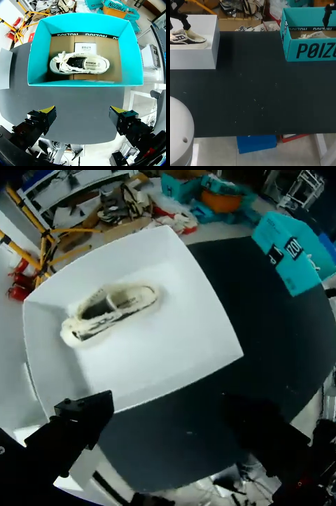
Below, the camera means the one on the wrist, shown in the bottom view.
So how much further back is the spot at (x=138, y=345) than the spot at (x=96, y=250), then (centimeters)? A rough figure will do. 12 cm
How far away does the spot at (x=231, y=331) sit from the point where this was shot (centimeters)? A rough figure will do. 22 cm
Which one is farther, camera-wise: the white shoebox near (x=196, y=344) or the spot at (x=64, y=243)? the spot at (x=64, y=243)
